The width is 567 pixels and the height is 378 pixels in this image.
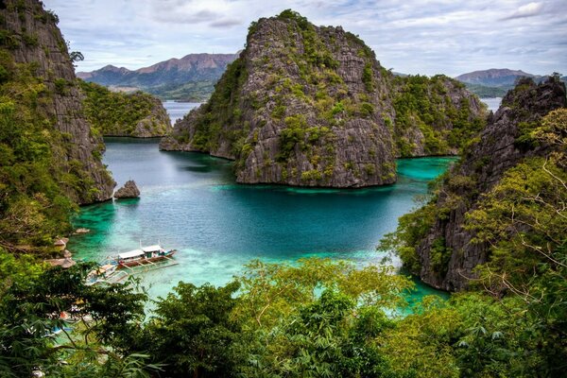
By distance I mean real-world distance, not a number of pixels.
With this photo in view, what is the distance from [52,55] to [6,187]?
129 ft

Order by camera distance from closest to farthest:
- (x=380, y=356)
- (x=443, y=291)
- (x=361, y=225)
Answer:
(x=380, y=356) → (x=443, y=291) → (x=361, y=225)

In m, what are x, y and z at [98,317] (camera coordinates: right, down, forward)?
(-5.55, 3.88, 13.38)

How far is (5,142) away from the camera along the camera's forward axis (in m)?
38.4

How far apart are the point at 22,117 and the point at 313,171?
1829 inches

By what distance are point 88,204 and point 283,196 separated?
95.6 feet

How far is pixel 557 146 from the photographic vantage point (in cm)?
3003

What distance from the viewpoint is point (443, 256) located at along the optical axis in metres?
35.2

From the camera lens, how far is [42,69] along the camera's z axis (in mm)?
60625

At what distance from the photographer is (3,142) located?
38125 millimetres

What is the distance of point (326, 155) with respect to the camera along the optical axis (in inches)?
3142

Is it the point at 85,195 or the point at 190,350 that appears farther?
the point at 85,195

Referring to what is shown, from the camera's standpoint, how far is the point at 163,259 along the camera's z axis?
139 feet

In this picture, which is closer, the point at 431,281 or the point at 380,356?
the point at 380,356

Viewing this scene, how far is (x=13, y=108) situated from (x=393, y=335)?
37588 millimetres

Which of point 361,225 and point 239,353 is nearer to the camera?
point 239,353

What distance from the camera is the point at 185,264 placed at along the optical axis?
41219 mm

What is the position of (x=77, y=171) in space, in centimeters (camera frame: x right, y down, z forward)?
(-2855, -243, 6181)

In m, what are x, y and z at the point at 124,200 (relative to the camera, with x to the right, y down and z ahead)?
(-23.62, 1.75, 66.00)

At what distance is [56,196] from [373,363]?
3700cm

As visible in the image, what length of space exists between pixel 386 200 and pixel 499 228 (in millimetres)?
42312

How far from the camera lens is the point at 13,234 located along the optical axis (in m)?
27.9

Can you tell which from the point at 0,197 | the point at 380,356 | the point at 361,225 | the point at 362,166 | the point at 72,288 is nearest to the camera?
the point at 72,288
